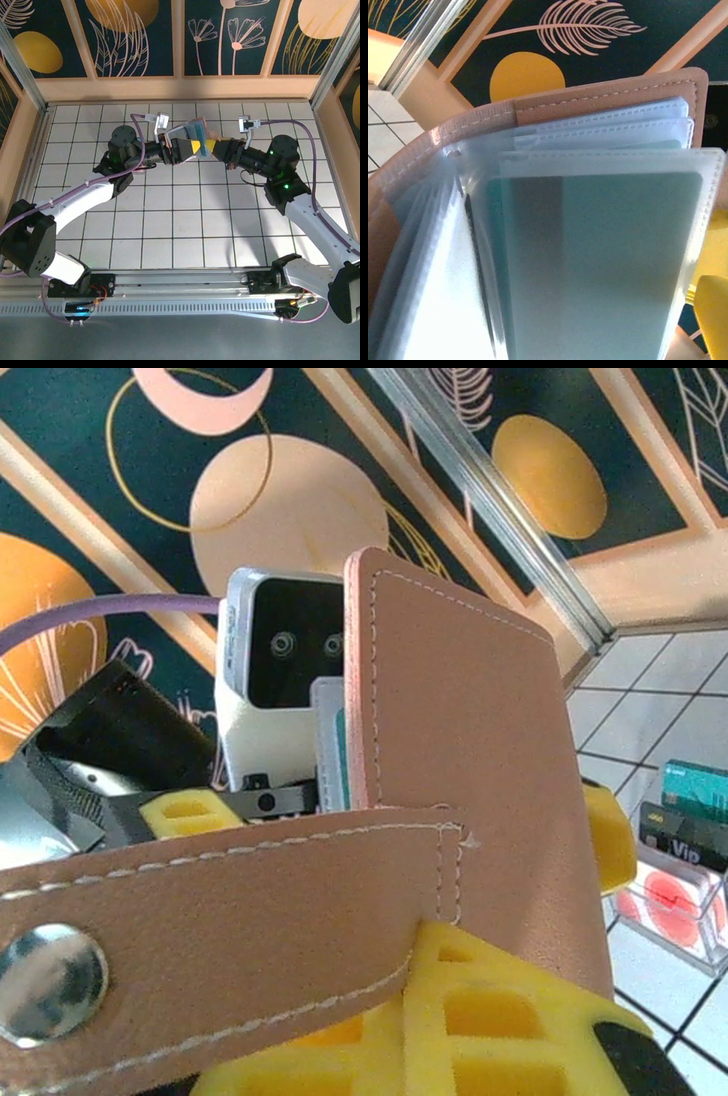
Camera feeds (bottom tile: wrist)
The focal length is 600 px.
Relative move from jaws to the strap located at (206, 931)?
Left by 19 millimeters / up by 31 millimeters / back by 26 millimeters
